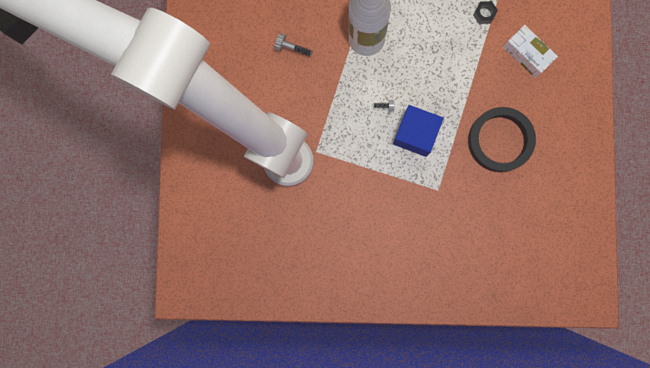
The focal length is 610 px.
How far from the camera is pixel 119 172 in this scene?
1.795 meters

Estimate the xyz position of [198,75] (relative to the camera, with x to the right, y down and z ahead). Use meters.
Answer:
(-0.113, -0.098, 0.553)

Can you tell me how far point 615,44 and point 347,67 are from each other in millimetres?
1130

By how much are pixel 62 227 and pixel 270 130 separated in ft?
4.233

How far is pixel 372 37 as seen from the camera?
2.978 feet

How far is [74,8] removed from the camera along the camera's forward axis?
21.47 inches

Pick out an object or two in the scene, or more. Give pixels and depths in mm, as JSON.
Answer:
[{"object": "nut", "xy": [489, 8], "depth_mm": 993}, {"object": "bolt", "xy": [386, 105], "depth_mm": 982}, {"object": "cube", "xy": [418, 130], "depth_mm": 932}, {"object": "box", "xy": [530, 51], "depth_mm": 959}]

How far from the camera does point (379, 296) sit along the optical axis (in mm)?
971

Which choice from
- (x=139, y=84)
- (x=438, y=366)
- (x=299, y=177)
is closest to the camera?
(x=139, y=84)

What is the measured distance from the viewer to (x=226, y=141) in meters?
1.000

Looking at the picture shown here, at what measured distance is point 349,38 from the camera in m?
0.974

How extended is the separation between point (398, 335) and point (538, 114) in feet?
1.477

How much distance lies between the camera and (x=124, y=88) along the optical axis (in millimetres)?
1815

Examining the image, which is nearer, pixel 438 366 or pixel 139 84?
pixel 139 84

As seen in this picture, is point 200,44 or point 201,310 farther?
point 201,310

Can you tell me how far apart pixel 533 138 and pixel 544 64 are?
0.384ft

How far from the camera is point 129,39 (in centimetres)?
52.0

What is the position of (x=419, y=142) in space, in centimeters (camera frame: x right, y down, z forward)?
(14.3, -6.3, 93.0)
